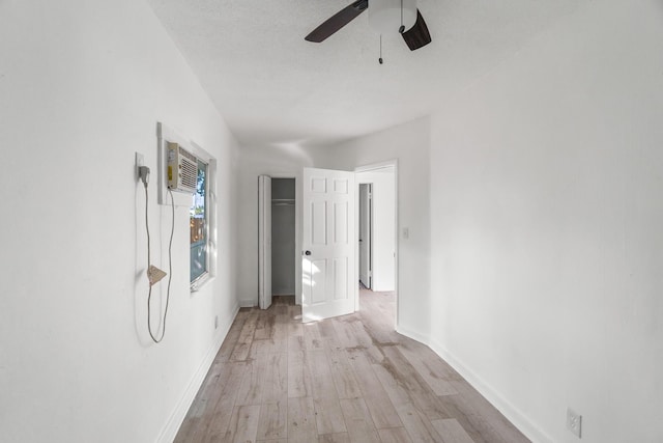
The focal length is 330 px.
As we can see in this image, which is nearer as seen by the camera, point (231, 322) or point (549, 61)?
point (549, 61)

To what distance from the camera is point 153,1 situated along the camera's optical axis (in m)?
1.61

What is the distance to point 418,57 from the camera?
2.17 m

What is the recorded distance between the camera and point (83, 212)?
1.13 meters

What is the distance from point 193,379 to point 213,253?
1.16 m

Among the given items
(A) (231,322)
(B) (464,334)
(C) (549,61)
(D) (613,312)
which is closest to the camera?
(D) (613,312)

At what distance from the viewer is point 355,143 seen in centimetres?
447

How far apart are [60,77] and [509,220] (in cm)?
242

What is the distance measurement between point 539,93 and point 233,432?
110 inches

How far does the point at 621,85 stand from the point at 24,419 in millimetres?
2496

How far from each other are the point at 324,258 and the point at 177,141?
8.39 ft

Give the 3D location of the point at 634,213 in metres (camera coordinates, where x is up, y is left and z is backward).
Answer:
(0.04, -1.32, -1.42)

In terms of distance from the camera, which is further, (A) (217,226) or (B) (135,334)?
(A) (217,226)

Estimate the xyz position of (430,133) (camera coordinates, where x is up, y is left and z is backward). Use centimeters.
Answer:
(90, -101, -334)

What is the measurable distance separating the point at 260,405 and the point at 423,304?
75.9 inches

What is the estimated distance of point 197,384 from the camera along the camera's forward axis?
98.2 inches

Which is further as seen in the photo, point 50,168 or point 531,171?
point 531,171

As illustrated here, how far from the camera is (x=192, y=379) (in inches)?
94.8

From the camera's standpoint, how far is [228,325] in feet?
12.6

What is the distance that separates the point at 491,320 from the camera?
2.41 m

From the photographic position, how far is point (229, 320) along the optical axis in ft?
12.9

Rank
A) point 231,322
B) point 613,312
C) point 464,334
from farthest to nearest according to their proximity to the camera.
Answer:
point 231,322
point 464,334
point 613,312

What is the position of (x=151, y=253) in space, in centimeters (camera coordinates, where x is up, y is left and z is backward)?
(-17, 94, -171)
